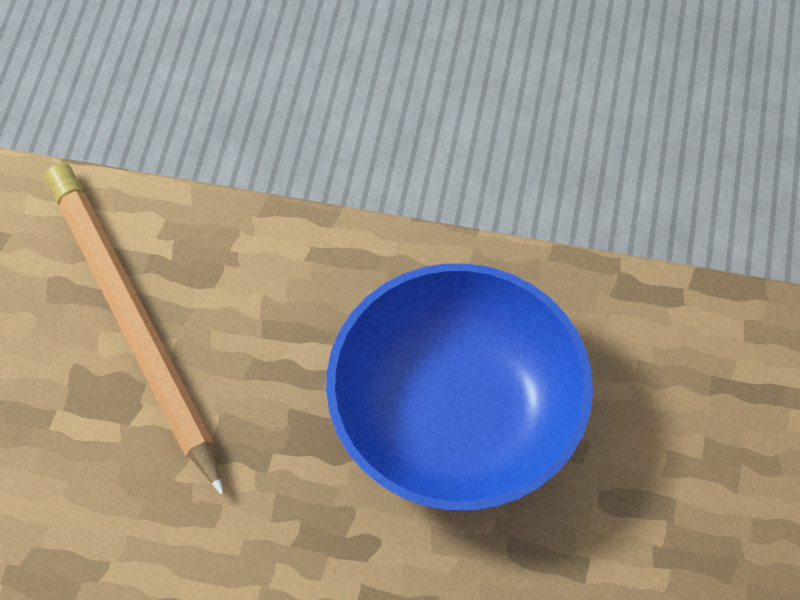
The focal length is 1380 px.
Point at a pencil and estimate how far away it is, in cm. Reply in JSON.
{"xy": [134, 321], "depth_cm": 49.2}
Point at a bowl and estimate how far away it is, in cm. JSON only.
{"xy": [459, 386], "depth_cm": 48.7}
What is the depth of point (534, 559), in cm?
46.4
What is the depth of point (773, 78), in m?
1.644
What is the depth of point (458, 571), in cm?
46.3
